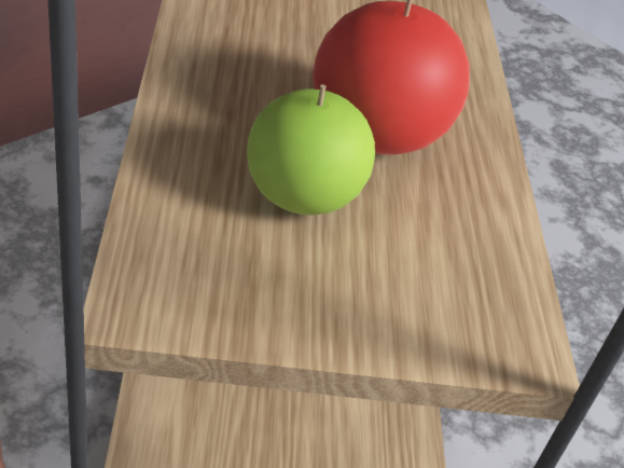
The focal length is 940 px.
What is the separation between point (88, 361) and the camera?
39.4cm

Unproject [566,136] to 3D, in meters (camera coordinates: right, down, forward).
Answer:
(0.248, -0.095, 0.931)

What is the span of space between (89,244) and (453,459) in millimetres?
318

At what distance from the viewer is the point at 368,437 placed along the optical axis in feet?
2.030

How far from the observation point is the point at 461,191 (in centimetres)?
49.6

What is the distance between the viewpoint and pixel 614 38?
2404 mm

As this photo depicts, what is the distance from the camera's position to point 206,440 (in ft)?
1.960

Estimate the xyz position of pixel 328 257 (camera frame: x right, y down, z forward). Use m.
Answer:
(0.008, 0.011, 0.445)

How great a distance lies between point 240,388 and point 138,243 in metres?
0.224

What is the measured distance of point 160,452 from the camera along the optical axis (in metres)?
0.586

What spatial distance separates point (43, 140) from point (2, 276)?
16.5cm

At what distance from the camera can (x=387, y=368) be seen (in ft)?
1.318

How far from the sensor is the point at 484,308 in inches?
17.16

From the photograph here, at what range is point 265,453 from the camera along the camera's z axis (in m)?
0.598

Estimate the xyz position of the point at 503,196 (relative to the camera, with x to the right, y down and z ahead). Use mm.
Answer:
(100, -19, 498)
